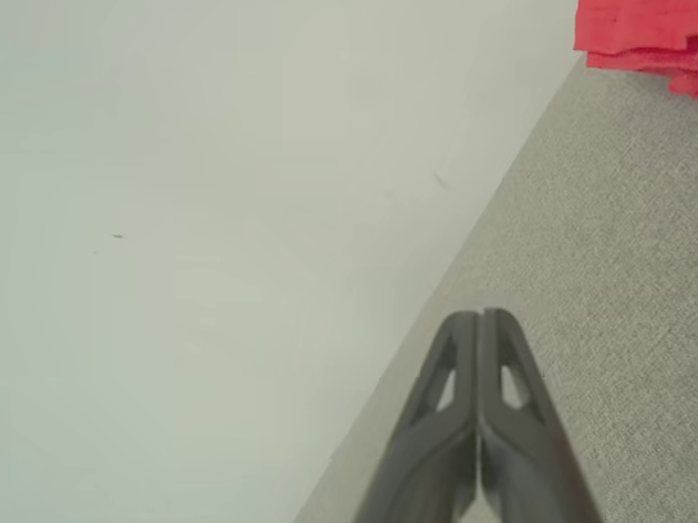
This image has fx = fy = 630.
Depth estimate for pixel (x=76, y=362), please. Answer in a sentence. The scene depth at pixel (x=76, y=362) is 709 mm.
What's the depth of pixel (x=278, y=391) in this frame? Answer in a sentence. The scene depth at pixel (x=278, y=391) is 700 mm.
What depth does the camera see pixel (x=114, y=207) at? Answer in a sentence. Pixel (x=114, y=207) appears at a camera distance of 632 mm.
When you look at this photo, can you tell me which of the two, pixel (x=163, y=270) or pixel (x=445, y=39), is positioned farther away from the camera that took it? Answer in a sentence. When pixel (x=163, y=270) and pixel (x=445, y=39) are compared by camera distance, the farther is pixel (x=163, y=270).
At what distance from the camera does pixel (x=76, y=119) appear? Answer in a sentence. The camera is separated from pixel (x=76, y=119) by 603 mm.
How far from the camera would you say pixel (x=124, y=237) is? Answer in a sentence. Measured from the camera, pixel (x=124, y=237) is 643 mm away.
